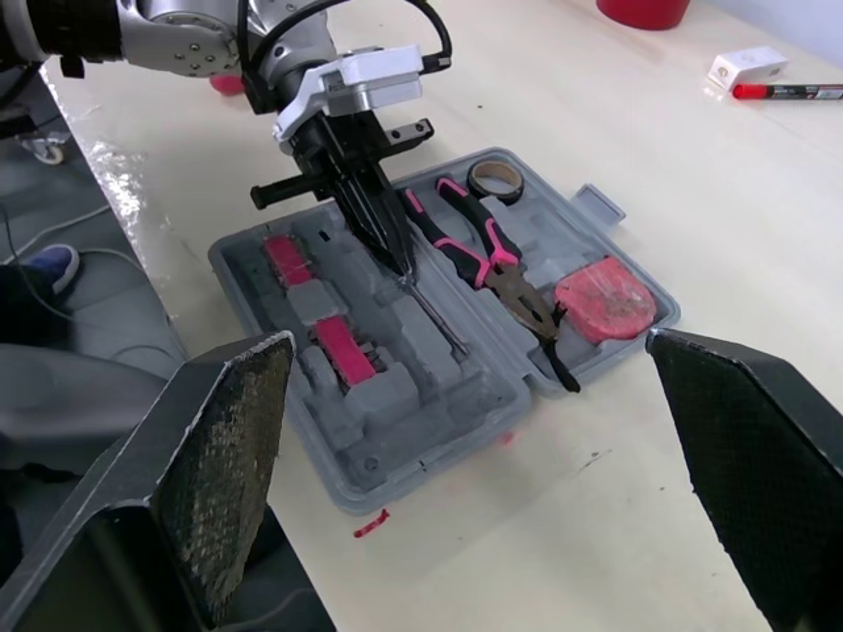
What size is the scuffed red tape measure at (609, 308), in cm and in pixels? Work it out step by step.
Actual size ≈ 5.6 cm
Endpoints: (581, 268), (630, 337)
Size in the image = sqrt((630 - 581)^2 + (337 - 268)^2) = 85 px
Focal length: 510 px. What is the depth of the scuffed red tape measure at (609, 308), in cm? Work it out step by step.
Depth = focal length * actual size / size in the image = 510 * 5.6 / 85 = 33.6 cm
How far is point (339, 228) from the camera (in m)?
0.34
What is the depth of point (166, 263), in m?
0.34
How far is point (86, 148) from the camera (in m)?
0.41
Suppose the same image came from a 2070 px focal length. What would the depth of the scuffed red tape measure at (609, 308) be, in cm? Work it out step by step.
Depth = focal length * actual size / size in the image = 2070 * 5.6 / 85 = 136.4 cm
